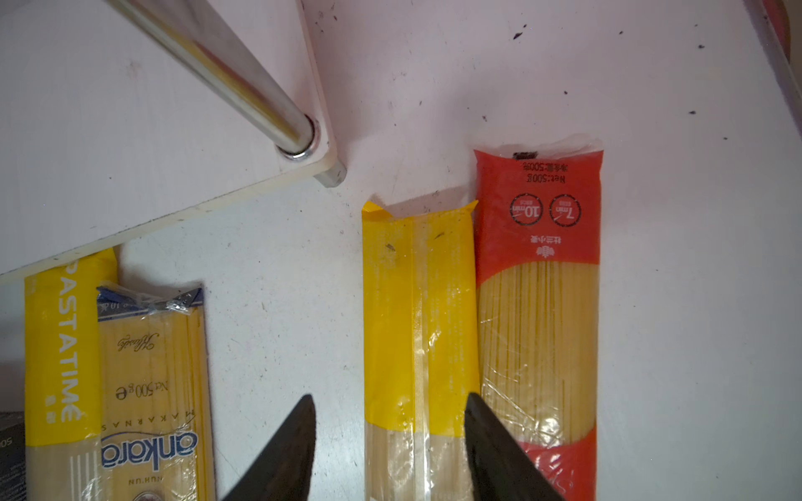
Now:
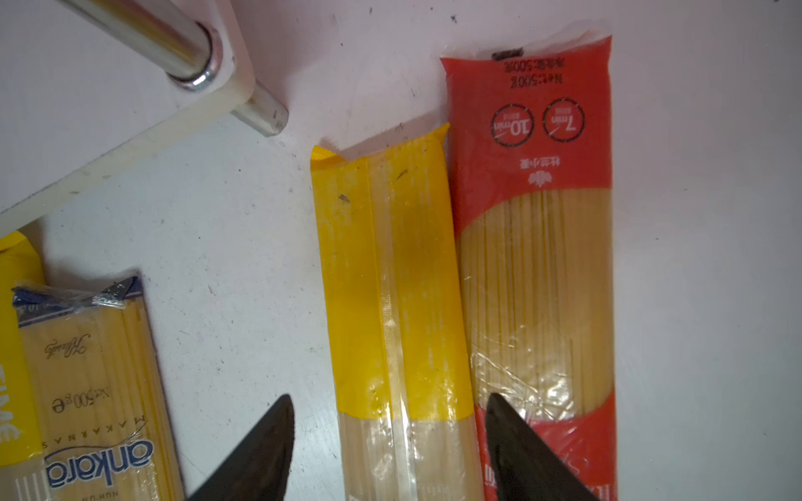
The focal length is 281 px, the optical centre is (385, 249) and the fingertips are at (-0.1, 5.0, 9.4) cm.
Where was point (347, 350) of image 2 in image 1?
[380, 370]
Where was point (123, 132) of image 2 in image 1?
[235, 182]
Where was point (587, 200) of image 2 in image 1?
[580, 272]
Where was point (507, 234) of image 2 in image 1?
[517, 290]
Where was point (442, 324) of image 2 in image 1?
[462, 356]
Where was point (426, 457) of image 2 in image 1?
[440, 468]
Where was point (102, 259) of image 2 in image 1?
[171, 269]
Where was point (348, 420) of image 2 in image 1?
[376, 430]
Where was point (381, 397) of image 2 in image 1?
[406, 413]
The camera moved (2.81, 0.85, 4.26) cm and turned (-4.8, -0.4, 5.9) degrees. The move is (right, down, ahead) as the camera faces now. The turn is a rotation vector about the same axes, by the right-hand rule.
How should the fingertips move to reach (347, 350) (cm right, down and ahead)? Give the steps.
Match in image 1: (380, 370)
Lens distortion: small
With the camera's turn undone = (380, 370) rotated by (4.8, 0.4, -5.9) degrees = (393, 343)
Parallax in x = 393 - 347 = 46 px
Pixels from centre = 393 - 385 = 8 px
Depth = (focal length · move right - pixels from centre · move ahead) / parallax = (281 · 2.81 - 8 · 4.26) / 46 = (789.61 - 34.08) / 46 = 755.53 / 46 = 16.4 cm
Right of the camera ≈ -2.2 cm
Down from the camera ≈ 5.5 cm
Offset = (right, down, depth) - fingertips = (-2.2, 5.5, 16.4) - (-0.1, 5.0, 9.4) = (-2.1, 0.5, 7.0) cm
Between the fingers? no
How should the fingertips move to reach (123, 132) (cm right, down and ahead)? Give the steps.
Match in image 1: (235, 182)
Lens distortion: small
With the camera's turn undone = (235, 182) rotated by (4.8, 0.4, -5.9) degrees = (227, 173)
Parallax in x = 227 - 123 = 104 px
Pixels from centre = 227 - 385 = -158 px
Depth = (focal length · move right - pixels from centre · move ahead) / parallax = (281 · 2.81 - (-158) · 4.26) / 104 = (789.61 - (-673.08)) / 104 = 1462.69 / 104 = 14.1 cm
Right of the camera ≈ -13.1 cm
Down from the camera ≈ -5.5 cm
Offset = (right, down, depth) - fingertips = (-13.1, -5.5, 14.1) - (-0.1, 5.0, 9.4) = (-13.0, -10.5, 4.7) cm
Between the fingers? no
